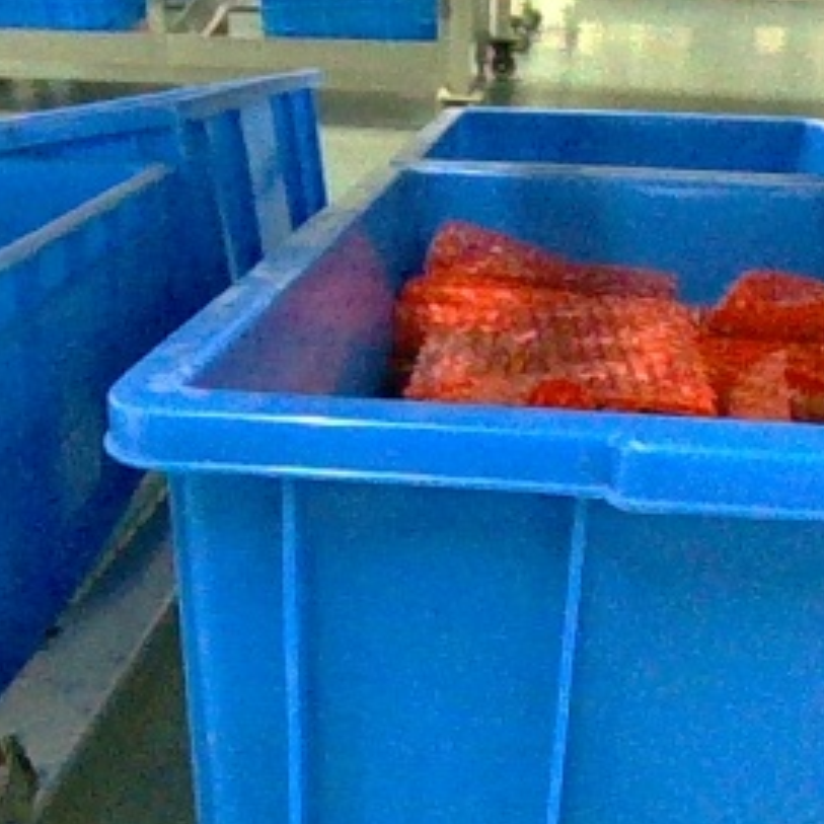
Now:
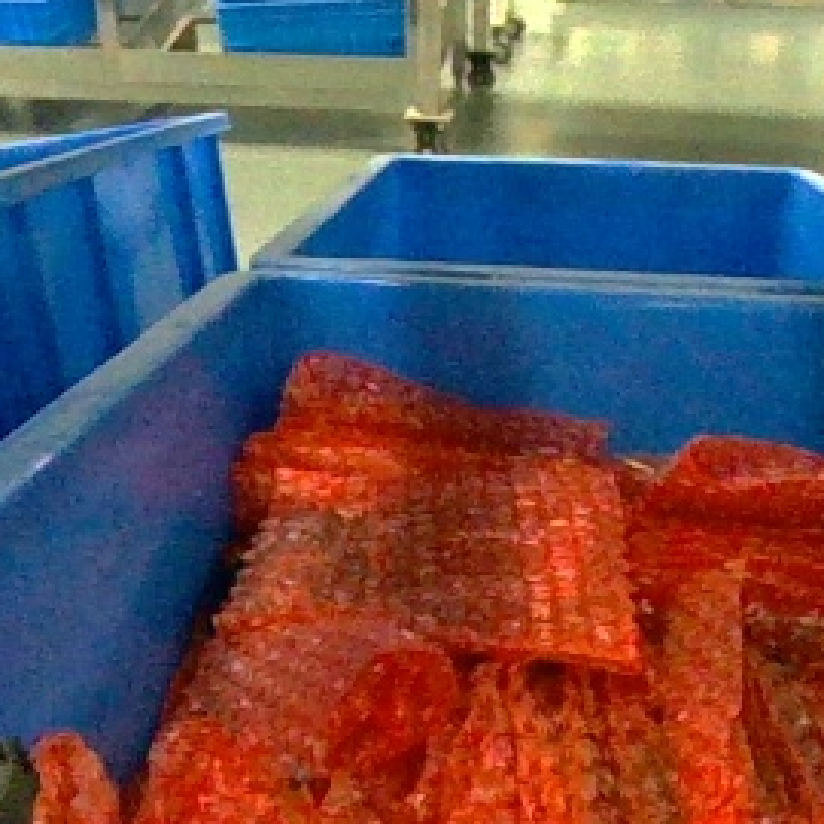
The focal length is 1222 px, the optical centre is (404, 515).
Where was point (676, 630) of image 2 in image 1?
[737, 399]
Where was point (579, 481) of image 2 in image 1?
[659, 308]
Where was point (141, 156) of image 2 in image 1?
[265, 98]
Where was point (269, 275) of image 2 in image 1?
[412, 168]
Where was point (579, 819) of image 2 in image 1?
hidden
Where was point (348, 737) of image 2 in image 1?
hidden
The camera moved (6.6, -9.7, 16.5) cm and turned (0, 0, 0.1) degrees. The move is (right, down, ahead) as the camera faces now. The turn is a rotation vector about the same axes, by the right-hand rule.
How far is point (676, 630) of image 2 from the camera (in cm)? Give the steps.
Match in image 1: (737, 399)
Lens distortion: small
With the camera's turn undone = (737, 399) rotated by (0, 0, -0.1) degrees = (737, 398)
Shift in y = 398 - 630 = -232 px
Pixels from centre = 398 - 515 = -117 px
Depth = (focal length · move down - pixels from centre · move ahead) / shift = (1222 · (-9.7) - (-117) · 16.5) / (-232) = (-11853.4 - (-1930.5)) / (-232) = -9922.9 / (-232) = 42.8 cm
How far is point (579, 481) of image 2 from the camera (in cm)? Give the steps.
Match in image 1: (659, 308)
Lens distortion: small
With the camera's turn undone = (659, 308) rotated by (0, 0, -0.1) degrees = (659, 308)
Shift in y = 308 - 481 = -173 px
Pixels from centre = 308 - 515 = -207 px
Depth = (focal length · move down - pixels from centre · move ahead) / shift = (1222 · (-9.7) - (-207) · 16.5) / (-173) = (-11853.4 - (-3415.5)) / (-173) = -8437.9 / (-173) = 48.8 cm
